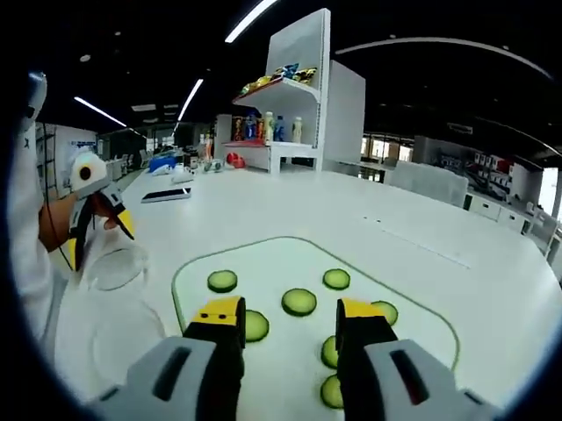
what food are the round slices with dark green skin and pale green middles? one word Cucumber
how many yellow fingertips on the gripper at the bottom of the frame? There are two yellow fingertips.
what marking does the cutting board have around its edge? It has a thin green line running along its edge.
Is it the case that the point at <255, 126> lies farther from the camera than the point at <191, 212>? Yes.
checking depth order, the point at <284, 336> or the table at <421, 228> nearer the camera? The point at <284, 336>.
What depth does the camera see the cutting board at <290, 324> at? 13.7 cm.
